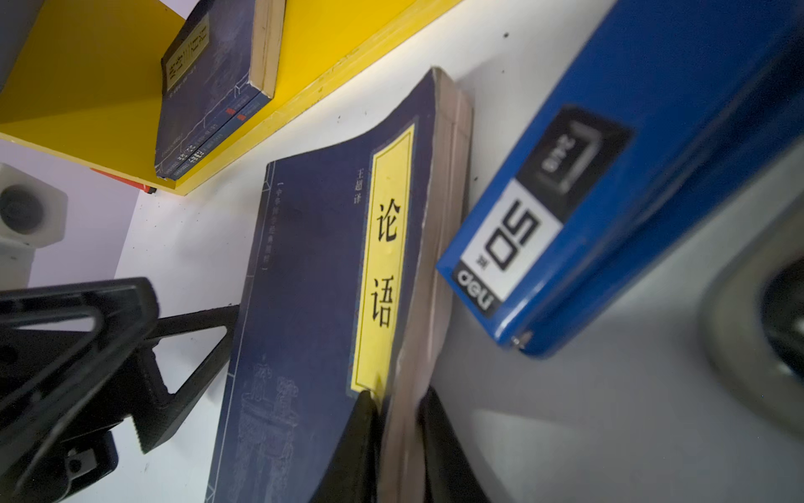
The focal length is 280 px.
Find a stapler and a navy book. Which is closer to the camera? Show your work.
Stapler: pixel (630, 175), depth ~ 4.6 cm
Navy book: pixel (313, 270), depth ~ 13.1 cm
Compare the depths: 4.6 < 13.1
Closer to the camera: stapler
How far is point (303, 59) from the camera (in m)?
0.182
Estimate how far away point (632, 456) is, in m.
0.061
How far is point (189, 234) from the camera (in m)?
0.272
